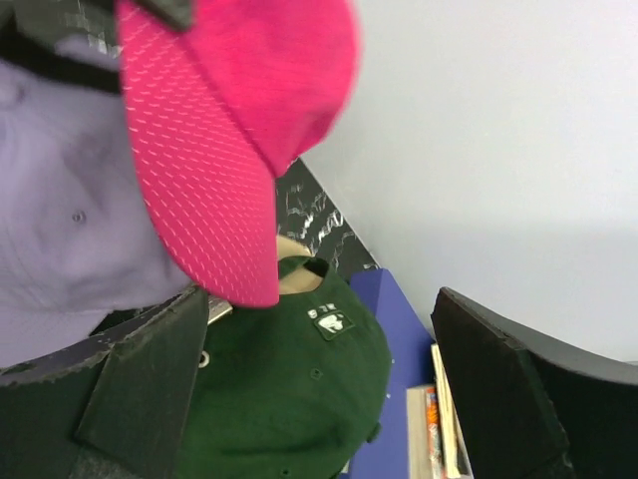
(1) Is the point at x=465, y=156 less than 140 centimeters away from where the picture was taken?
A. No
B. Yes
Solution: B.
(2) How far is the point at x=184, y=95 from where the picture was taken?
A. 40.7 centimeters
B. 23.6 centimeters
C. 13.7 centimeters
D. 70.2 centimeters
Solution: C.
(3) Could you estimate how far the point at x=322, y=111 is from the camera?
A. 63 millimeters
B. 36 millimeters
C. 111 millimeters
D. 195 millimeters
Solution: D.
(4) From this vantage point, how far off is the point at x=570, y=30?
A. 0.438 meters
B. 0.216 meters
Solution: A.
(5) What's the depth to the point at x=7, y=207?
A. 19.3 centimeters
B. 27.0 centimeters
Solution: A.
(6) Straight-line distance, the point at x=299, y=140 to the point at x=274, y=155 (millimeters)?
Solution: 19 millimeters
